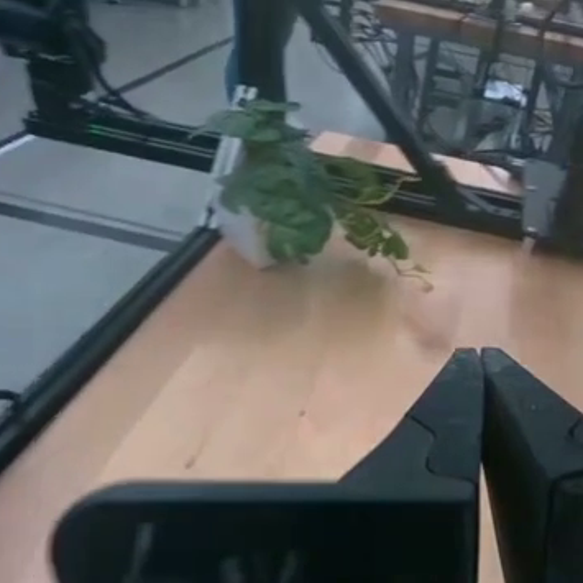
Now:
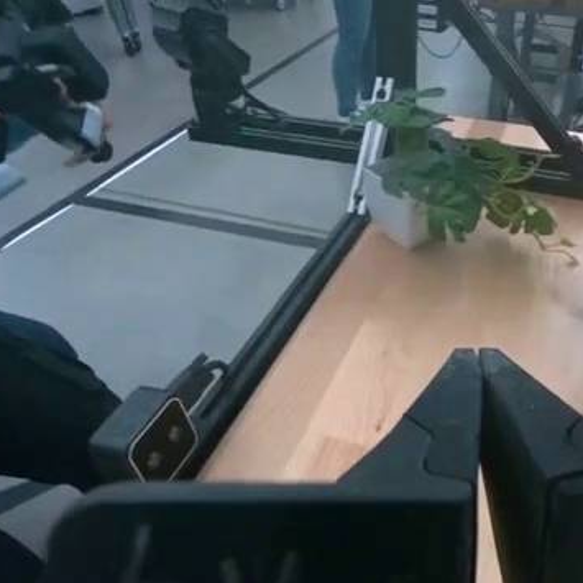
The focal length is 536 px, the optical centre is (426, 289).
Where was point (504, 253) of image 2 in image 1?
[361, 276]
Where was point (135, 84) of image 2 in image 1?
[2, 69]
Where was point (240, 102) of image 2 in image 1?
[91, 97]
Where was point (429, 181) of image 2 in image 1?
[272, 198]
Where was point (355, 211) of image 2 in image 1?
[206, 224]
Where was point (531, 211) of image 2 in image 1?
[386, 234]
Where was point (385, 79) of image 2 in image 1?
[247, 88]
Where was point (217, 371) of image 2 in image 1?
out of view
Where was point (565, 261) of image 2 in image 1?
[420, 287]
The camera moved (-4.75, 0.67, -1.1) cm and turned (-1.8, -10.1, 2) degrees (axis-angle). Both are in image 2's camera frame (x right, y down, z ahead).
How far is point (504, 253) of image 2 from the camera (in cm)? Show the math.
Same point in image 1: (361, 276)
Lens distortion: small
Without the rotation = (361, 276) rotated by (1.8, 10.1, -2) degrees = (455, 260)
Parallax in x = 455 - 504 = -49 px
Pixels from centre = 455 - 426 = 29 px
Depth = (focal length × move right - pixels from centre × move ahead) / parallax = (536 × (-4.75) - 29 × (-1.1)) / (-49) = (-2546 - (-31.9)) / (-49) = -2514.1 / (-49) = 51.3 cm
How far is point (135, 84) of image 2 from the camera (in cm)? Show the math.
Same point in image 1: (2, 69)
Lens distortion: small
Without the rotation = (2, 69) rotated by (1.8, 10.1, -2) degrees = (128, 87)
Parallax in x = 128 - 135 = -7 px, too small to triangulate
Depth ≈ 315.3 cm
